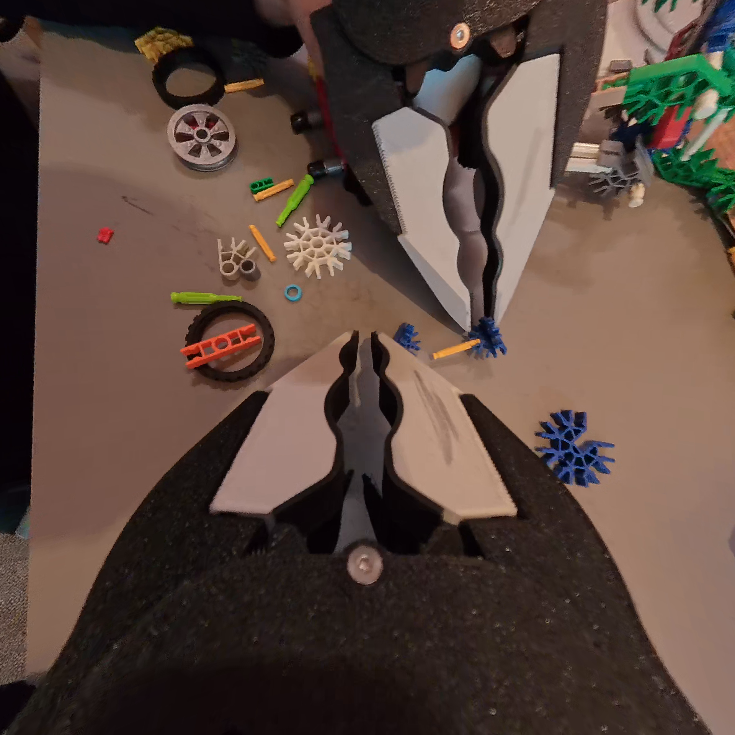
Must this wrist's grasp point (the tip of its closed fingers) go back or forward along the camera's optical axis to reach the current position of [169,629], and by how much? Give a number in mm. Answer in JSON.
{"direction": "back", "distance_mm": 108}

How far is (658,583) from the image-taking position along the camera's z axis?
150mm

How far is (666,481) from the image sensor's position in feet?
0.527

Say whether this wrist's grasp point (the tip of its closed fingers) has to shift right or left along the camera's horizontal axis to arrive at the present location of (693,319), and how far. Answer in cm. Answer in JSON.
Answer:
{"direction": "right", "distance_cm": 19.0}

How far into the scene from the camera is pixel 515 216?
0.131 metres

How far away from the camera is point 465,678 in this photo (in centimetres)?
4.0

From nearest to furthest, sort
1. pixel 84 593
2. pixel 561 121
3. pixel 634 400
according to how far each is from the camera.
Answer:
pixel 561 121, pixel 84 593, pixel 634 400

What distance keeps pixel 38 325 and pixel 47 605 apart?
0.137 meters

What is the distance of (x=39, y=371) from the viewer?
16.2cm

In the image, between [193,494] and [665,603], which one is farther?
[665,603]

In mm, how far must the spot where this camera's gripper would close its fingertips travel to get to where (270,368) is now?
57

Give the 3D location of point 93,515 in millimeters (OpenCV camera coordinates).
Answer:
(-132, 71, 149)

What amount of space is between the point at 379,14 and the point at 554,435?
0.595ft

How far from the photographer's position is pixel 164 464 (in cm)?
15.5

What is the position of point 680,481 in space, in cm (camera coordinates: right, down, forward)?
(16.3, 6.0, 16.1)

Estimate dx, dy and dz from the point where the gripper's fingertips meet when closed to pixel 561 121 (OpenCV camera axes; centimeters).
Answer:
(7.1, -7.6, -3.9)

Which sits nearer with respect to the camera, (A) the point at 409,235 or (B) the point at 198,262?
(A) the point at 409,235

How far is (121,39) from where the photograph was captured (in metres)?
0.210

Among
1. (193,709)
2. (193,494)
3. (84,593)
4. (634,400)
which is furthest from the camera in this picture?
(634,400)

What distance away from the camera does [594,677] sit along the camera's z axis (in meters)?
0.040

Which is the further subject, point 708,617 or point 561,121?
point 708,617

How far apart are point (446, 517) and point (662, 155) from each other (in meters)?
0.269

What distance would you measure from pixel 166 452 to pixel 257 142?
0.193m

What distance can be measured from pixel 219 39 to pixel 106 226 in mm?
154

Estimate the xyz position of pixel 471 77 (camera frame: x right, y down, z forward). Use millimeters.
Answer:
(41, -115, 123)

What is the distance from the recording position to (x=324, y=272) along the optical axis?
18.0cm

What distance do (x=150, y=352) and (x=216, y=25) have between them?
0.205 meters
